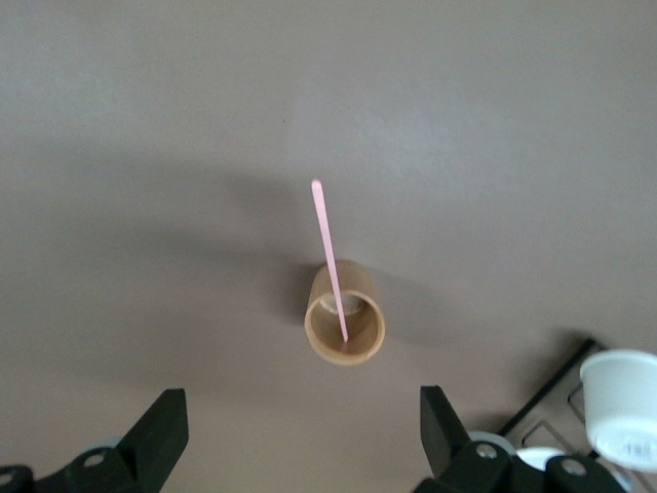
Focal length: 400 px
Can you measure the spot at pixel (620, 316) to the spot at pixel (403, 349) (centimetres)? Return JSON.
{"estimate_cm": 28.5}
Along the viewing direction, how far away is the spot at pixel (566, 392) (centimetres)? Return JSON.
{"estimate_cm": 53.1}
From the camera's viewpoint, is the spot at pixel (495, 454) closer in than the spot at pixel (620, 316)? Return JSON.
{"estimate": true}
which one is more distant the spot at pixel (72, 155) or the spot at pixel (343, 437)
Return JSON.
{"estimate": "spot at pixel (343, 437)"}
